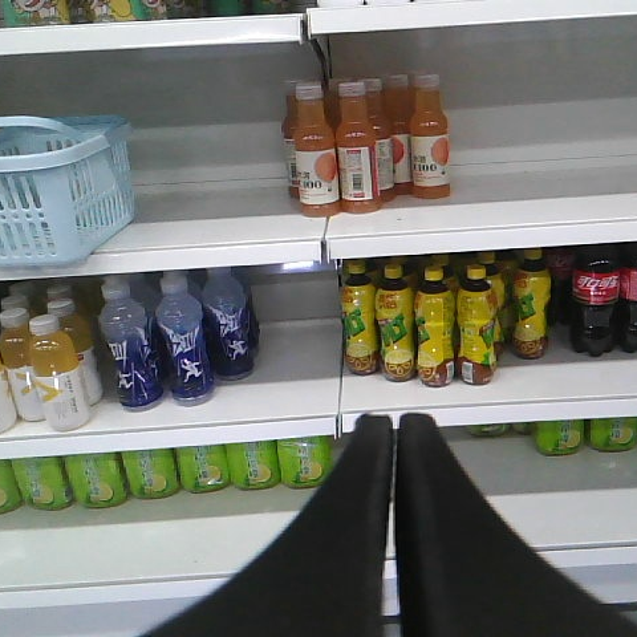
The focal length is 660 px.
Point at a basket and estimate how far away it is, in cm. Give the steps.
Position in the image: (52, 185)
Edge pixels: (53, 118), (53, 266)
Span in pixels = 266 - 118 = 148 px
Real span ~ 18.9 cm
Depth = focal length * real span / span in pixels = 660 * 18.9 / 148 = 84.3 cm
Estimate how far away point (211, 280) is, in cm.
111.2
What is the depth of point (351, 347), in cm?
115.0
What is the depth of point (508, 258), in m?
1.140
